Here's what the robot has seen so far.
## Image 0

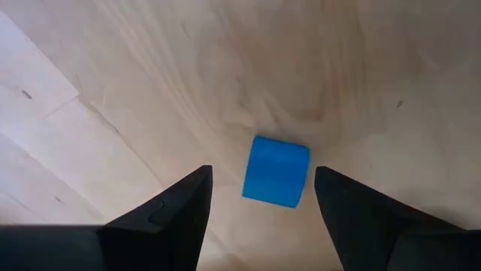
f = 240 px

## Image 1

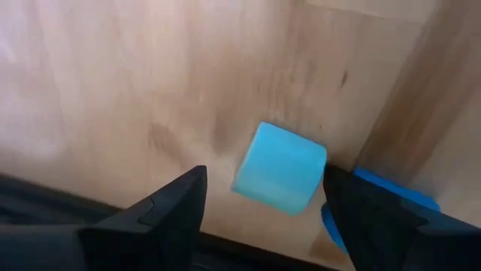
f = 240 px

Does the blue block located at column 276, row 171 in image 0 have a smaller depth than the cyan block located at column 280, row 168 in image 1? no
